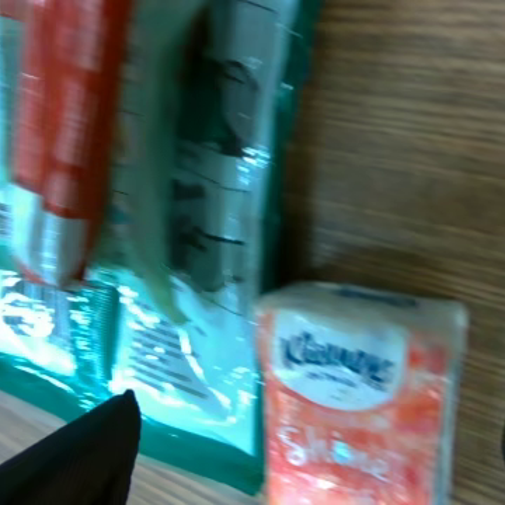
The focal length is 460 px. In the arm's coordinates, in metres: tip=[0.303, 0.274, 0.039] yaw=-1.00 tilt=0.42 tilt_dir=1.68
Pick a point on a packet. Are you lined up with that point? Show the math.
Packet: pixel (361, 345)
Spot straight below the gripper: (352, 372)
Offset right in the image ≈ 0.001 m
Offset up in the image ≈ 0.008 m
Image right, in the arm's axes = (cos(yaw), sin(yaw)) = (cos(-1.00), sin(-1.00)) = (0.540, -0.841)
Image up, in the arm's axes = (-sin(yaw), cos(yaw)) = (0.841, 0.540)
Move = offset right × image right + offset up × image up = 0.001 × (0.540, -0.841) + 0.008 × (0.841, 0.540) = (0.007, 0.003) m
New position = tip + move = (0.303, 0.274) + (0.007, 0.003) = (0.310, 0.277) m
Distance to move = √(0.007² + 0.003²) = 0.008 m
Lined up (within 0.02 m)? 0.008 < 0.02, so yes
